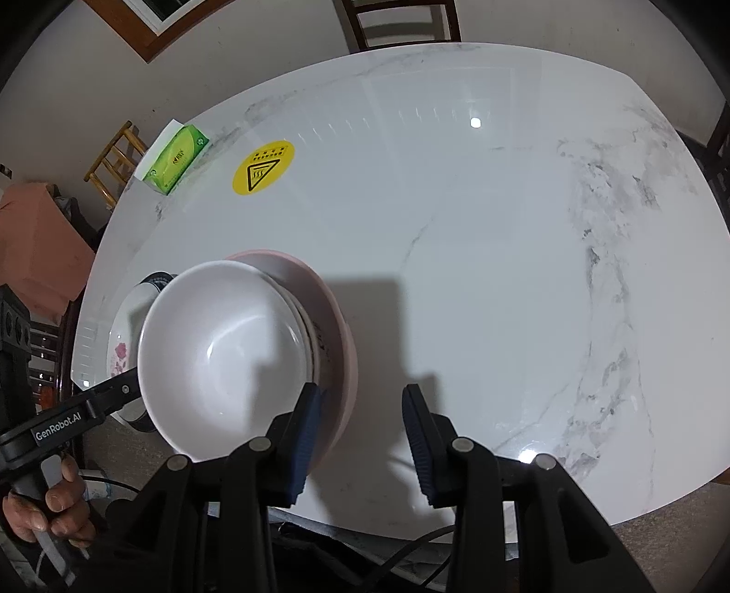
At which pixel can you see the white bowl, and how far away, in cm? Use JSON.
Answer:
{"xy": [227, 347], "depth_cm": 15.8}

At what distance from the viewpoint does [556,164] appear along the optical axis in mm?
221

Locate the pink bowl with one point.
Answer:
(339,347)

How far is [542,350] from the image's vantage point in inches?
6.98

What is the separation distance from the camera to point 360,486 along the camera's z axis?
18.1cm

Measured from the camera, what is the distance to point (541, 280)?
0.193m

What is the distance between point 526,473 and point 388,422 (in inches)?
5.54

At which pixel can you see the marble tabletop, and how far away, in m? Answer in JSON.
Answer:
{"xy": [480, 255], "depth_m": 0.215}

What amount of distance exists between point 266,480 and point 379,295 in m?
0.177

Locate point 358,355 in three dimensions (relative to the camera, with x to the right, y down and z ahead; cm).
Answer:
(-0.5, 4.6, 21.5)

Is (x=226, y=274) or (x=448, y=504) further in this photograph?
(x=226, y=274)

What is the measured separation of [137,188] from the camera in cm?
50.9

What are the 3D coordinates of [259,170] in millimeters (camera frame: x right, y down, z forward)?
(-139, -171, 334)

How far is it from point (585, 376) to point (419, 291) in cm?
15.1

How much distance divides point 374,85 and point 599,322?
414mm

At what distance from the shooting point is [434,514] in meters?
0.158

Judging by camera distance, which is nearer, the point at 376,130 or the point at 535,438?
the point at 535,438

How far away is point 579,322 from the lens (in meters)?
0.174

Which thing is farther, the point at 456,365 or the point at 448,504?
the point at 456,365

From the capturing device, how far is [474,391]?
0.600 ft
